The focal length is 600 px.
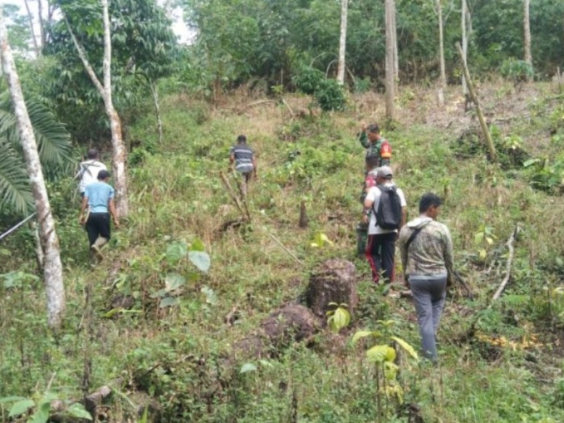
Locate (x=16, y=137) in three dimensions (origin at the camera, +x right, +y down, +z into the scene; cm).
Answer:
(-389, -108, 865)

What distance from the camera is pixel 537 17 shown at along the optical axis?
23512 mm

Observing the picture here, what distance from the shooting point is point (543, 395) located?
15.9 feet

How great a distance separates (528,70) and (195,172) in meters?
9.63

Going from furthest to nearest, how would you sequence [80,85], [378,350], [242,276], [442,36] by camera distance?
[442,36] → [80,85] → [242,276] → [378,350]

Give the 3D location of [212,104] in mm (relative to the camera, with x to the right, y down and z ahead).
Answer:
(-2068, -3176, 17635)

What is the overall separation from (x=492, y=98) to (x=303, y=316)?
37.3 feet

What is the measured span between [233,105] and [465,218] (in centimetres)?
1015

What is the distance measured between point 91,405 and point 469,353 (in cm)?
341

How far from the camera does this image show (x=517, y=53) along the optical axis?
23481 mm

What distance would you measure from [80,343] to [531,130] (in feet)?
33.4

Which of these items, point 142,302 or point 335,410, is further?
point 142,302

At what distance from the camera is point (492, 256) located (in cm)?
775

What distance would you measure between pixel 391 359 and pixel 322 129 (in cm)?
1097

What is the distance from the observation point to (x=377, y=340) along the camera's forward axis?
551cm

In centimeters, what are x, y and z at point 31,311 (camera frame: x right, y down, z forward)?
(-289, 115, 684)

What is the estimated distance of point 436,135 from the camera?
1327cm

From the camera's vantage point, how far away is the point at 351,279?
21.0 feet

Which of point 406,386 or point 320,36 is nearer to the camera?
point 406,386

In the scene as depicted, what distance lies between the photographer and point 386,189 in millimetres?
6919

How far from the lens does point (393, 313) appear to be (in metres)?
6.51

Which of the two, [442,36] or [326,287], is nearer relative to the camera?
[326,287]

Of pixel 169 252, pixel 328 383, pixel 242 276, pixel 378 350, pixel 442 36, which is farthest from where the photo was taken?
pixel 442 36
